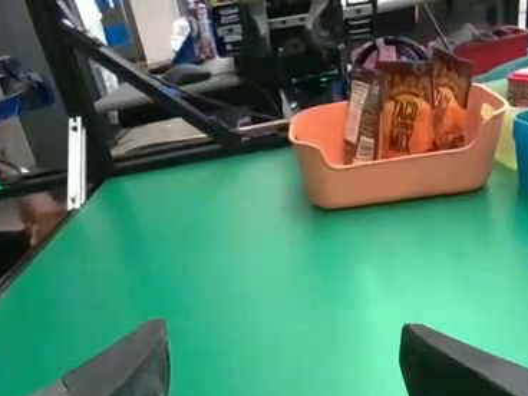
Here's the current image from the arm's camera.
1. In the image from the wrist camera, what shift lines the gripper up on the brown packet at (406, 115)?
right by 15.3 cm, up by 2.7 cm
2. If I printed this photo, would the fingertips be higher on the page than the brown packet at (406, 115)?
no
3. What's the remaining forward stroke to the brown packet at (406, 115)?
~40.4 cm
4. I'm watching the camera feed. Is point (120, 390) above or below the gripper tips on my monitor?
below
